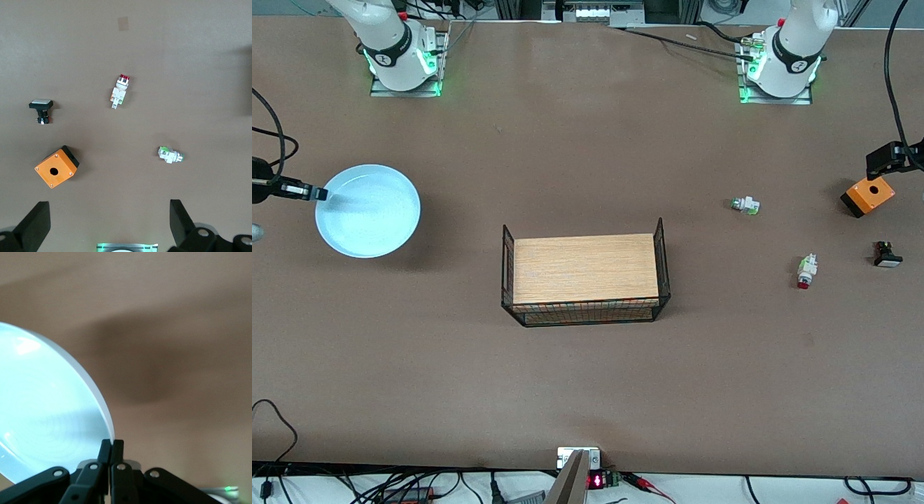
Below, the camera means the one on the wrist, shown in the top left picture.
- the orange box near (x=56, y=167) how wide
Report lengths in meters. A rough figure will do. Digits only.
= 0.10
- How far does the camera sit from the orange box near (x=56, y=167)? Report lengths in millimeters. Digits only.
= 514
